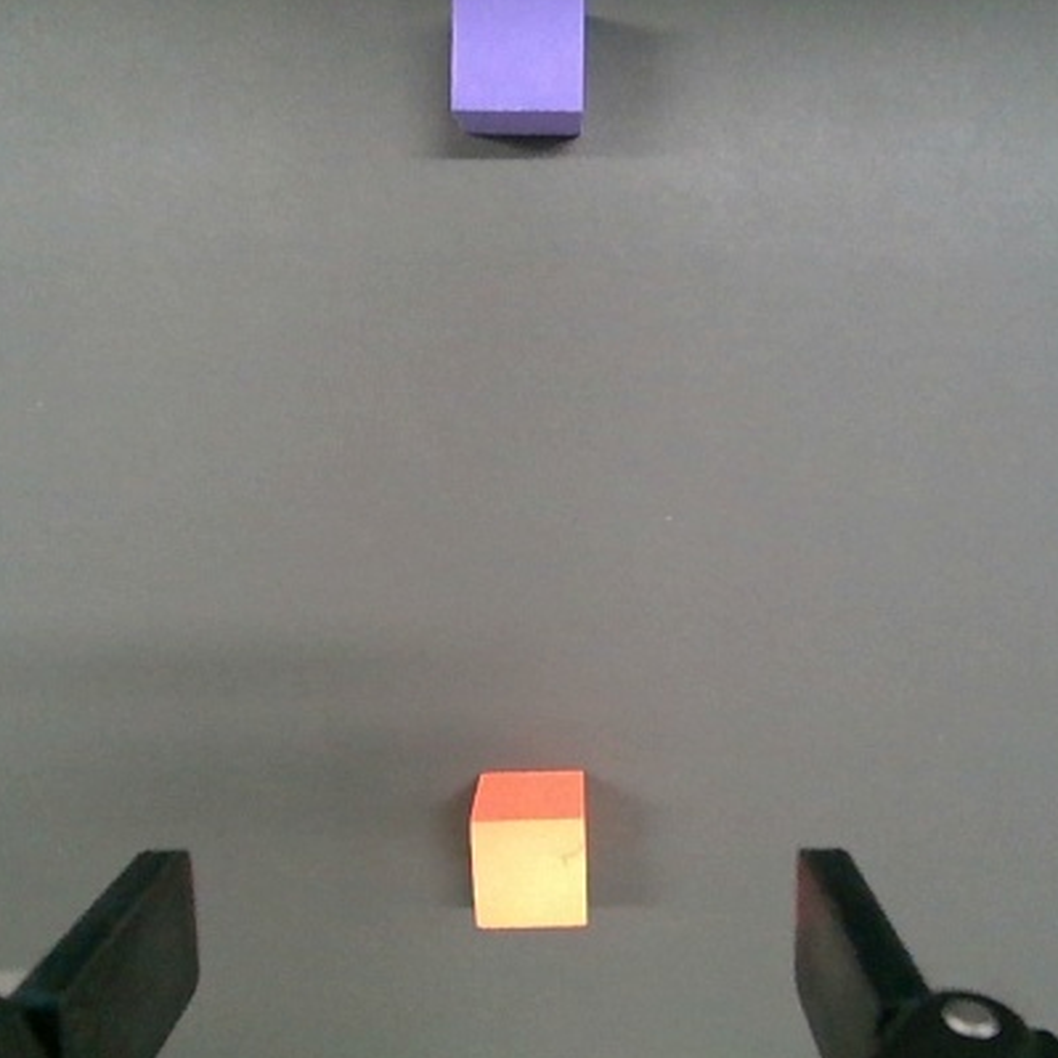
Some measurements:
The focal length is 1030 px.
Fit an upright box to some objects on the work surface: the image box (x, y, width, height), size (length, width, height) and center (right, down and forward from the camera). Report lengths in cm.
- orange cube: [469, 769, 120, 159]; [7.1, 6.1, 5.5]; [0.1, 17.6, 57.8] cm

